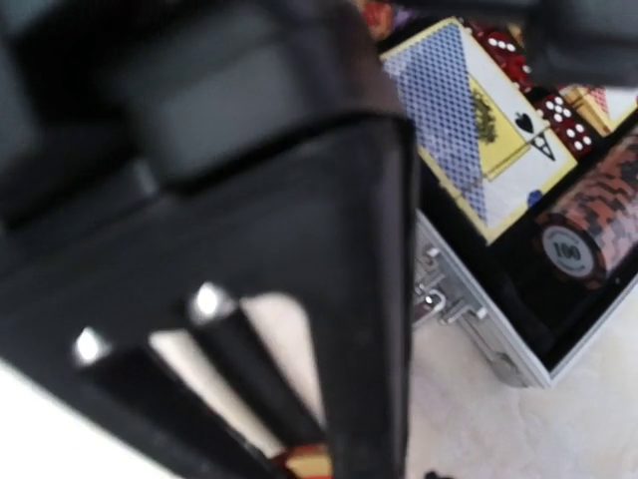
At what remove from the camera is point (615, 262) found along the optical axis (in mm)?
190

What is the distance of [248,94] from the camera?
39 mm

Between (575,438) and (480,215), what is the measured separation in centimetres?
11.5

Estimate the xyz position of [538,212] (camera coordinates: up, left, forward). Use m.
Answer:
(0.012, -0.096, 0.208)

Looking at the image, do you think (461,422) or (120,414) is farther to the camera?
(461,422)

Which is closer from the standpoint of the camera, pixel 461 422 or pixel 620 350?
pixel 461 422

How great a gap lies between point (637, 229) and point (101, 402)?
21.0cm

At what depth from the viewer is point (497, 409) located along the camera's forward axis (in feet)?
0.68

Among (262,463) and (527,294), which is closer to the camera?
(262,463)

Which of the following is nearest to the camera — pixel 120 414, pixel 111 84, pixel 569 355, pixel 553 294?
pixel 111 84

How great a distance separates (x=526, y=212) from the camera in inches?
8.09

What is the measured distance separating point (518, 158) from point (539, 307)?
0.211 ft

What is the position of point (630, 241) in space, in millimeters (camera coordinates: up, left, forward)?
(-1, -132, 191)

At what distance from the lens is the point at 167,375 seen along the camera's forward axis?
0.08 m

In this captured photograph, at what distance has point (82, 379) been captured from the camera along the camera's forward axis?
0.214ft

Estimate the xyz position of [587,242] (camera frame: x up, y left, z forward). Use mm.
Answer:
(-1, -109, 188)

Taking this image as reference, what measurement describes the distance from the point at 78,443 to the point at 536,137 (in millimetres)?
229

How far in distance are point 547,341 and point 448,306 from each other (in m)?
0.04

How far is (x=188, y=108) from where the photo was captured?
1.58 inches

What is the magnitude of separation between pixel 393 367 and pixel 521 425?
17.8 centimetres

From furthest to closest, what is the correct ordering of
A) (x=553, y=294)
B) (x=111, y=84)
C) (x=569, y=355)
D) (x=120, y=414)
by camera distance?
(x=553, y=294), (x=569, y=355), (x=120, y=414), (x=111, y=84)

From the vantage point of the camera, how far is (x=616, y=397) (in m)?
0.22

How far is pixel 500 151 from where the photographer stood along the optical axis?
0.682ft
